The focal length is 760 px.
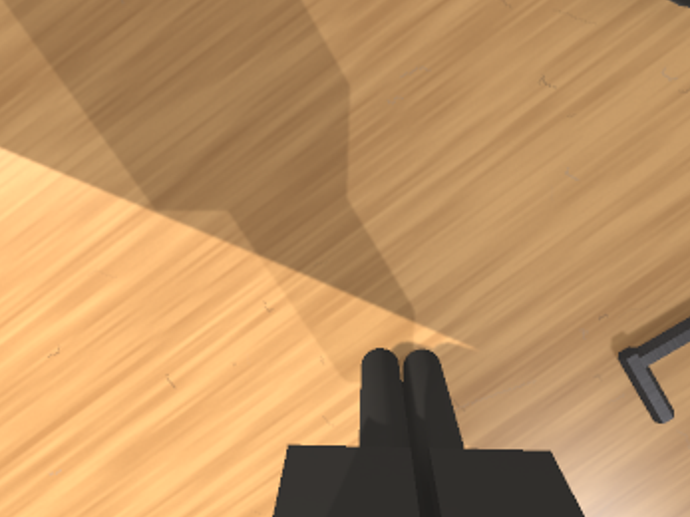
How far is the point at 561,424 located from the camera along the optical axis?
18.2cm

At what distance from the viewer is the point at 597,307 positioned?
176mm

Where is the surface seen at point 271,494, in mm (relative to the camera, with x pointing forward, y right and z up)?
(185, -17, -56)

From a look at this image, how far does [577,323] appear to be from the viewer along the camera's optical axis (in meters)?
0.18

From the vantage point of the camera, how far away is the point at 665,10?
0.526 ft

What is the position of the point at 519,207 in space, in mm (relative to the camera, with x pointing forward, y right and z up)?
(170, 40, 12)

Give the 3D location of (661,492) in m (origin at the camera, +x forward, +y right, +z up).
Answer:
(0.186, 0.077, -0.057)

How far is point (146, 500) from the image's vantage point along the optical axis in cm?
18.6

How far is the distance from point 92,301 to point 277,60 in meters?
0.07

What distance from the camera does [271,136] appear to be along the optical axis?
166 millimetres

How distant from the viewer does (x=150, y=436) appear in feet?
0.60

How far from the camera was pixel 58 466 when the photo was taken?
0.602ft

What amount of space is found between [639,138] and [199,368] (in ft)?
0.37

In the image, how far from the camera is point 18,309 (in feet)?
0.57
